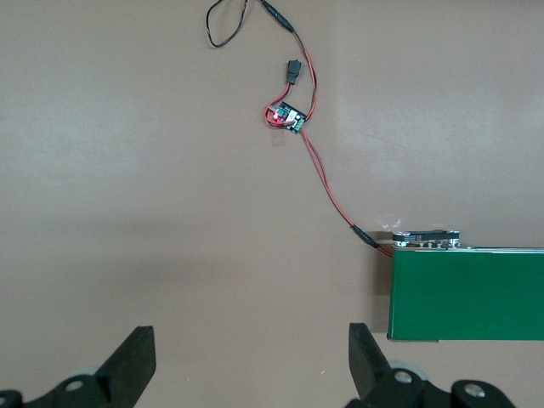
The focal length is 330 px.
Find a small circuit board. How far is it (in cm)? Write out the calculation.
Pixel: (286, 114)
Edge pixels: (276, 109), (302, 125)
Span in pixels = √((302 − 276)² + (125 − 109)²) = 31 px
Physical span ≈ 5.1 cm
Depth = focal length × physical span / span in pixels = 330 × 5.1 / 31 = 54.3 cm
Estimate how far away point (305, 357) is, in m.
0.61
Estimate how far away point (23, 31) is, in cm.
53.9
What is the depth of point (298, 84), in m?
0.56
